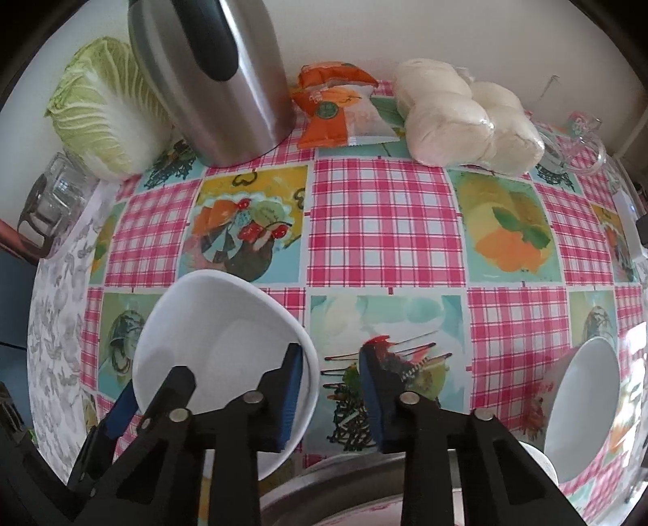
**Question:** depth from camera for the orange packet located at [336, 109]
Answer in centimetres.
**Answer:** 18.2

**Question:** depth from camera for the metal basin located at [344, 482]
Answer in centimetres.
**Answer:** 9.4

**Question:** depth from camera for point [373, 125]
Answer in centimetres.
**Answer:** 19.2

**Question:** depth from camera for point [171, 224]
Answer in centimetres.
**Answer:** 21.3

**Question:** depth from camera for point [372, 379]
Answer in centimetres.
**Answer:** 9.1

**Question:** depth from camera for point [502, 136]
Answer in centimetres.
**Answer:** 14.8

